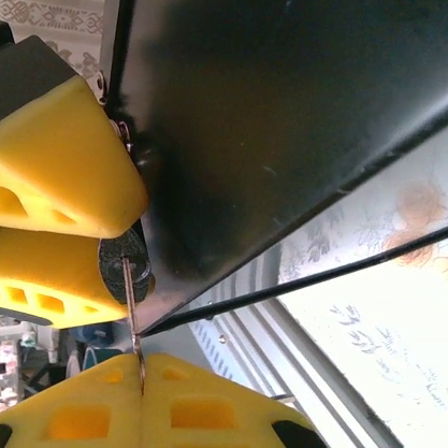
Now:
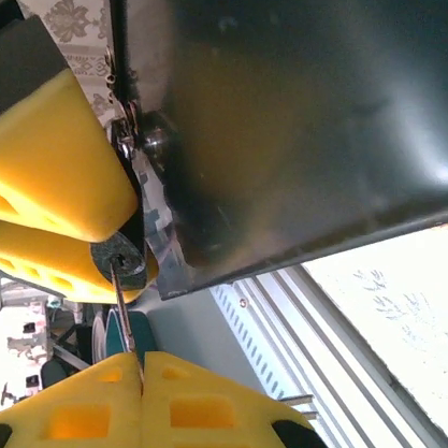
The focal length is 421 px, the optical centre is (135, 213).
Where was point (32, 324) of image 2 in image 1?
[3, 365]
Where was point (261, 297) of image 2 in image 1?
[241, 333]
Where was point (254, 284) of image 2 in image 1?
[233, 320]
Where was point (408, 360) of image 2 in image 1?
[384, 393]
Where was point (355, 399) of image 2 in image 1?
[334, 433]
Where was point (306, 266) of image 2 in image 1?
[283, 301]
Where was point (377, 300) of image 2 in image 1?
[352, 334]
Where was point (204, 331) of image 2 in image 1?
hidden
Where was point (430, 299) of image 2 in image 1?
[401, 332]
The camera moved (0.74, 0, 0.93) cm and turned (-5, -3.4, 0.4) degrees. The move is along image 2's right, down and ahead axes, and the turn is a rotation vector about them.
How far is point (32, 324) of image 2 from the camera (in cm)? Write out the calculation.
Match in image 1: (3, 365)
Lens distortion: small
Corrected for the turn = (3, 365) rotated by (5, 3.4, -0.4) degrees = (34, 323)
Disparity in x = 34 - 32 = 2 px, too small to triangulate
Estimated depth ≈ 380.4 cm
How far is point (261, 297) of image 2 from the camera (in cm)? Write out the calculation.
Match in image 1: (241, 333)
Lens distortion: small
Corrected for the turn = (241, 333) rotated by (5, 3.4, -0.4) degrees = (266, 295)
Disparity in x = 266 - 261 = 5 px, too small to triangulate
Estimated depth ≈ 43.8 cm
